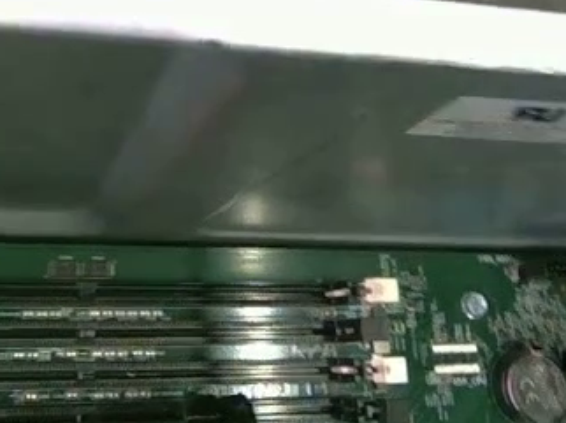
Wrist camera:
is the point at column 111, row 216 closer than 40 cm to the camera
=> yes
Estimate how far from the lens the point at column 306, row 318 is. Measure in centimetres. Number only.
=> 20.1
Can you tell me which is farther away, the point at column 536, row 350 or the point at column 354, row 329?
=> point at column 536, row 350
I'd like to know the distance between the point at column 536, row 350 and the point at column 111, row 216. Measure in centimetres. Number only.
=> 13.6
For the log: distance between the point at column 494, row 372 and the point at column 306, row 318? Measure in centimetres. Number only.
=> 6.2
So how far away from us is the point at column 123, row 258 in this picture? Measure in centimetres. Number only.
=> 18.7
